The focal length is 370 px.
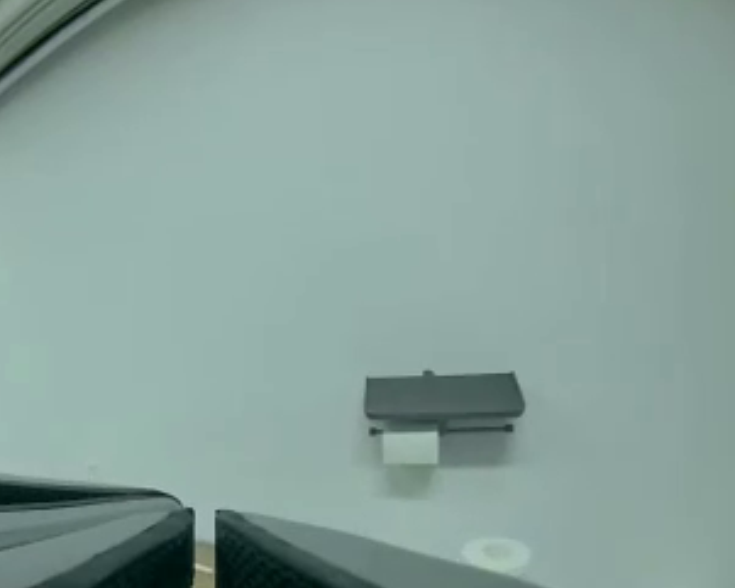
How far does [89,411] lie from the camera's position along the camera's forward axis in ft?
2.680

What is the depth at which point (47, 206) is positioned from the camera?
0.940 metres

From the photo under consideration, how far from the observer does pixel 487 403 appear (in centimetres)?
69.0

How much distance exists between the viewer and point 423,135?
86.0 cm

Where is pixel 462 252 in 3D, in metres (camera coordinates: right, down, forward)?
(0.196, -0.085, 0.811)

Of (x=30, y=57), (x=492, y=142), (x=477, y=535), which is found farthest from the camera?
(x=30, y=57)

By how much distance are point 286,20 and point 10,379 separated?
4.975ft

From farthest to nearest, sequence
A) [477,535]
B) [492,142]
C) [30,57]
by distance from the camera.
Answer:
[30,57]
[492,142]
[477,535]

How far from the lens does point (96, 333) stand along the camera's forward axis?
0.852 metres

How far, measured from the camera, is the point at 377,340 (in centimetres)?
79.6

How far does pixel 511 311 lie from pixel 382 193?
0.359 meters

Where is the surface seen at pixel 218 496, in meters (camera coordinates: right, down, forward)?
(-0.329, 0.498, 0.764)

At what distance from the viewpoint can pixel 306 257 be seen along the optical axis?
835mm

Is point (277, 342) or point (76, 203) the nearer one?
point (277, 342)

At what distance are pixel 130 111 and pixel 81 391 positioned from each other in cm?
92.7

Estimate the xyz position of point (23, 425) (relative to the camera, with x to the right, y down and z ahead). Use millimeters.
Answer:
(-1138, 453, 825)

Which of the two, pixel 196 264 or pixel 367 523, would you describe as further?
pixel 196 264

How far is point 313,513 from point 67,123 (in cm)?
151.4

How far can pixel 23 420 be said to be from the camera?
32.61 inches

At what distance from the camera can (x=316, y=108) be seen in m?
0.895

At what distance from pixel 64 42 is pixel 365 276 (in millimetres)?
1630

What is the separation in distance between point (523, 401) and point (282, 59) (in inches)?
38.66
